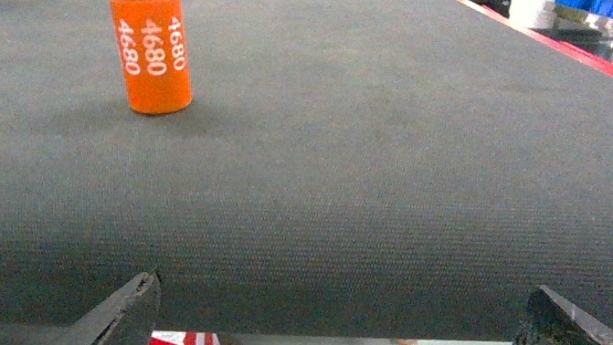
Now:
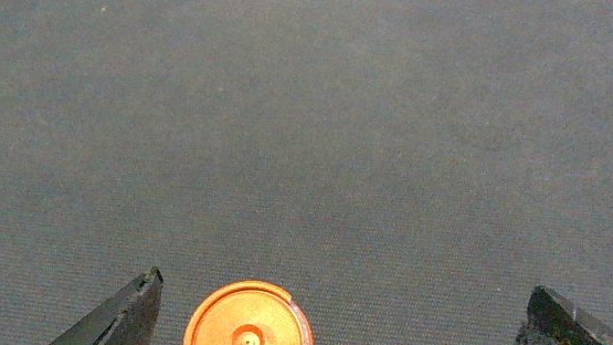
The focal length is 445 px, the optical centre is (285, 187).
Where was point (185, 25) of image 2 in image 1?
hidden
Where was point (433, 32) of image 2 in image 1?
[291, 22]
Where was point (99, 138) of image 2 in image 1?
[49, 46]
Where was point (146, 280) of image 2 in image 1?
on the gripper
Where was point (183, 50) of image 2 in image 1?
hidden
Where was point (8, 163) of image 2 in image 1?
out of view
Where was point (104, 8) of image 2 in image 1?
[59, 14]
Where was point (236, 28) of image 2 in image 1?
hidden
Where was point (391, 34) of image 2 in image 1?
[263, 22]
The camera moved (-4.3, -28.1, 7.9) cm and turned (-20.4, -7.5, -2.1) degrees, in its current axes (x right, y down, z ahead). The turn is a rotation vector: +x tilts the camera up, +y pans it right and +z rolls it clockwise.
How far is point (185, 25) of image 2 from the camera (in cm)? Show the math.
Match in image 1: hidden, so can't triangulate
Depth by eye ≈ 43.1 cm
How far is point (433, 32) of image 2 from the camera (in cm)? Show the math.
Match in image 1: (291, 22)
Lens distortion: small
Without the rotation = (291, 22) rotated by (20.4, 7.5, 2.1) degrees = (370, -199)
Disparity in y = -199 − 32 = -231 px
Pixels from centre = -199 − 187 = -386 px
Depth = (focal length × move down − pixels from centre × move ahead) ÷ disparity = (445 × (-28.1) − (-386) × 7.9) ÷ (-231) = (-12504.5 − (-3049.4)) ÷ (-231) = -9455.1 ÷ (-231) = 40.9 cm
